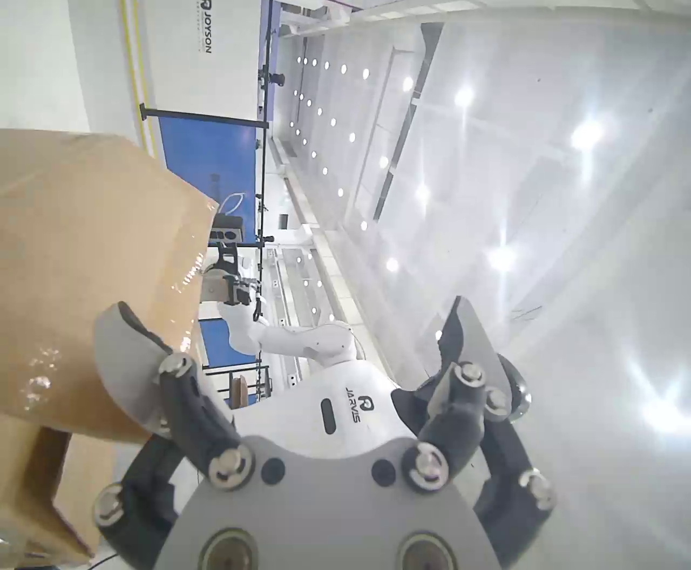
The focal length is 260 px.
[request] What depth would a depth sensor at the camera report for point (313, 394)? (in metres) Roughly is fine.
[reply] 0.5 meters
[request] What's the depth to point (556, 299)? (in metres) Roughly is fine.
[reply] 3.2 meters
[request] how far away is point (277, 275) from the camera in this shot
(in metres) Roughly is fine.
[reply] 6.9 meters
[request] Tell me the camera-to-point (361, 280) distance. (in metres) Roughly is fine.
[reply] 6.4 meters
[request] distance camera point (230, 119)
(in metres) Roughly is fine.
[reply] 2.4 meters
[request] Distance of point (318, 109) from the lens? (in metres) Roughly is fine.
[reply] 7.2 meters
